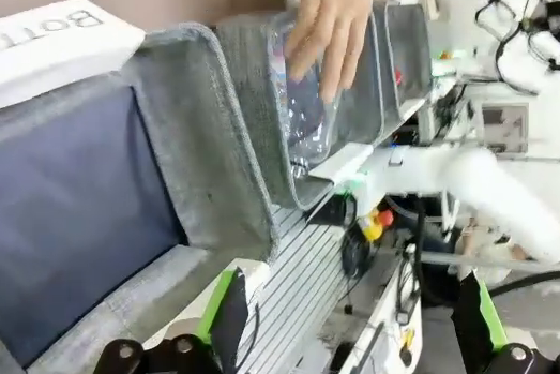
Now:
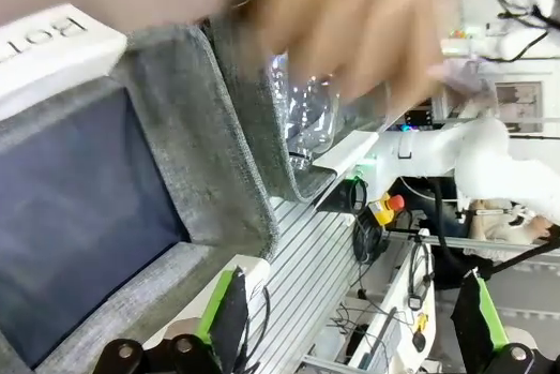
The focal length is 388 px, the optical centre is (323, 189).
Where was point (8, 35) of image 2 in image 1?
[23, 22]
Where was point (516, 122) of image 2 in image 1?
[501, 144]
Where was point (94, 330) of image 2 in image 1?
[90, 331]
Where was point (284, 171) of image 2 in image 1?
[284, 178]
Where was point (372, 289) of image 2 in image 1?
[358, 306]
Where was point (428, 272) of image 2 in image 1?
[415, 288]
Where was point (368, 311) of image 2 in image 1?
[354, 328]
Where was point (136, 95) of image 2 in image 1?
[143, 94]
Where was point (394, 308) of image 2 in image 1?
[382, 322]
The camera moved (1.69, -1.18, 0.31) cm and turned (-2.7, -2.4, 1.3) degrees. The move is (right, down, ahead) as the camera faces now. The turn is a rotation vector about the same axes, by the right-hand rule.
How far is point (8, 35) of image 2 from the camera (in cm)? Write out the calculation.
Match in image 1: (23, 22)
Lens distortion: too large to triangulate
Depth by eye ≈ 19.2 cm
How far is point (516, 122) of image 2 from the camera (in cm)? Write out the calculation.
Match in image 1: (501, 144)
Lens distortion: too large to triangulate
Depth by eye ≈ 240.7 cm
